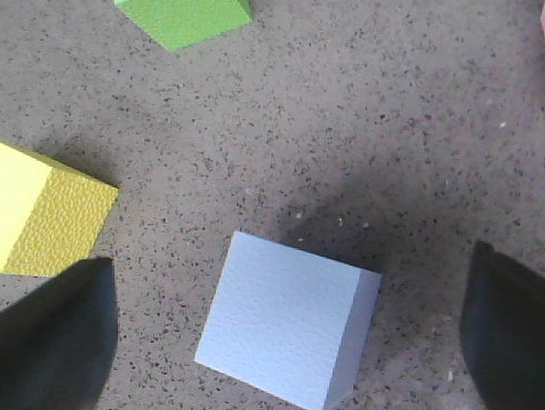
Relative to the camera, the spot at (144,130) sits at a depth of 34.4 centimeters.
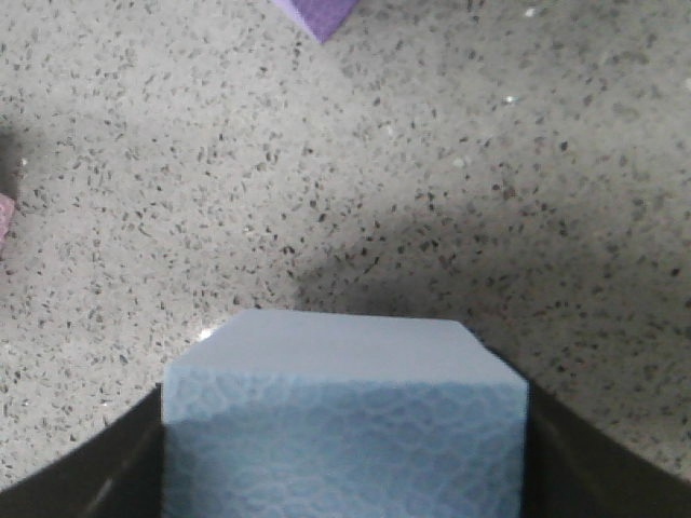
Relative to the camera, the spot at (419,285) sits at a depth of 16.1 centimeters.
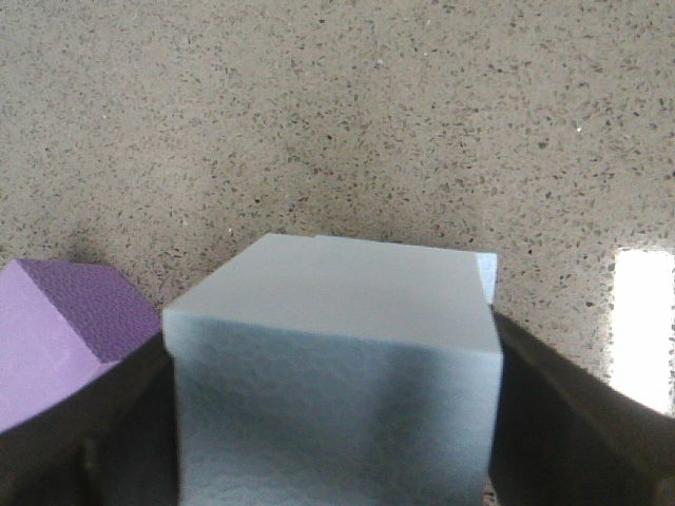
Relative to the camera, the spot at (437,354) sits at a depth of 8.5 centimeters.
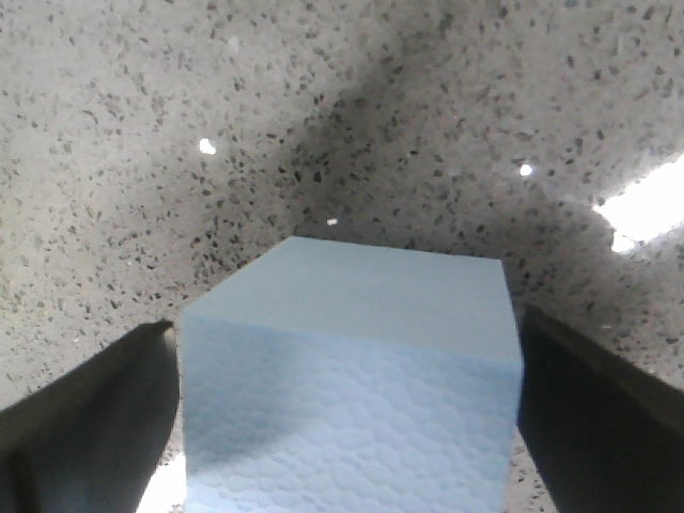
Relative to the camera, the spot at (1,145) sits at a depth of 17.1 centimeters.
